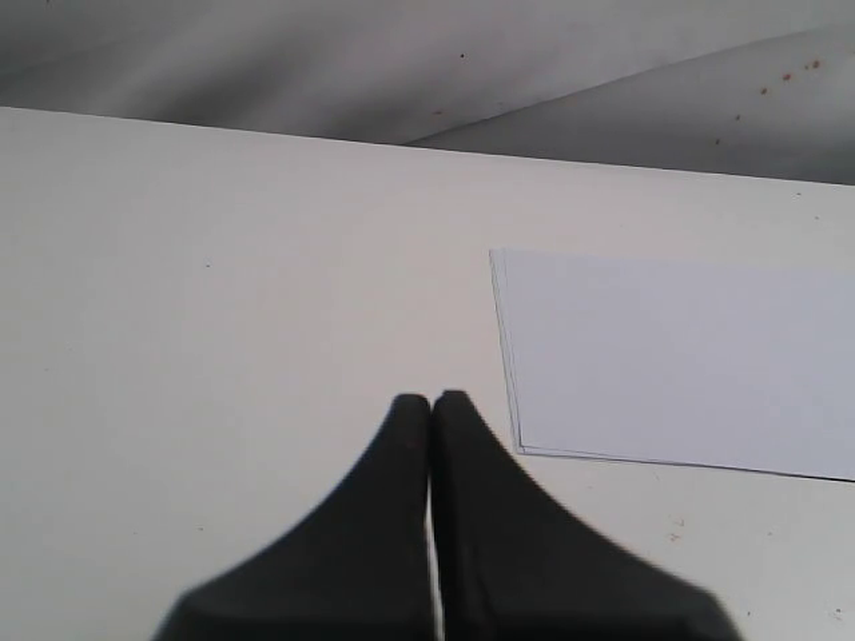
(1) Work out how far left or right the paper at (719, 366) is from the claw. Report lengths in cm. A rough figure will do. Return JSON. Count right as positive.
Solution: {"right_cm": 19}
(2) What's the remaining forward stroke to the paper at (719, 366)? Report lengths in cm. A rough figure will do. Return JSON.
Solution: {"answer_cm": 28}
